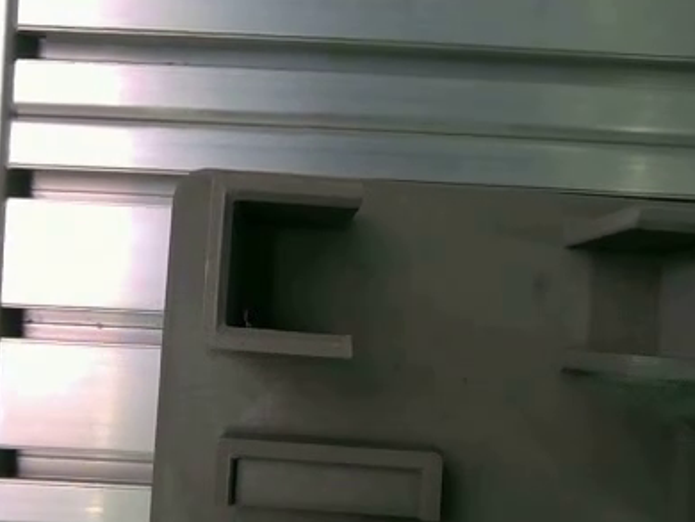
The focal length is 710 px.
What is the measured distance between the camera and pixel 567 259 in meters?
0.199

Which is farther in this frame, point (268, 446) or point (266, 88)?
point (266, 88)

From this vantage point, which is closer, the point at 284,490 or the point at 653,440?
the point at 284,490

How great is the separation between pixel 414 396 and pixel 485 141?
7.5 centimetres

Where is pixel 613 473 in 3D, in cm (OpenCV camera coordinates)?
(7.2, 5.8, 19.6)

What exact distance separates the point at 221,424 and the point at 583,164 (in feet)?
0.411

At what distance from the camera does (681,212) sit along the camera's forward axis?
16.7cm

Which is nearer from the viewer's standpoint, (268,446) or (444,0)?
(268,446)

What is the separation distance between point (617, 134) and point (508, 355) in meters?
0.072

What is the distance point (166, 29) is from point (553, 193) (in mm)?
118

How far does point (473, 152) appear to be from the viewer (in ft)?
0.677

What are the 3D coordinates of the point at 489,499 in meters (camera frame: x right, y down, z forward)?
(0.038, 0.065, 0.192)

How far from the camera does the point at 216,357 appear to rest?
0.187 m

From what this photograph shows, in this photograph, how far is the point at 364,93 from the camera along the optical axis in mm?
205

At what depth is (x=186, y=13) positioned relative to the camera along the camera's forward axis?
201 mm

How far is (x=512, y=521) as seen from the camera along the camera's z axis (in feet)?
0.630

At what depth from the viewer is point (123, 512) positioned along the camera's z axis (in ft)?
0.619

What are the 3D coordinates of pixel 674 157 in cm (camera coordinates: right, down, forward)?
(9.3, -2.9, 21.2)

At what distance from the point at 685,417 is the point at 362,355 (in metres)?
0.090

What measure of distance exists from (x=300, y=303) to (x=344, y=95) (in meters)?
0.061

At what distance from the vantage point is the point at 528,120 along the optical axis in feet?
0.686
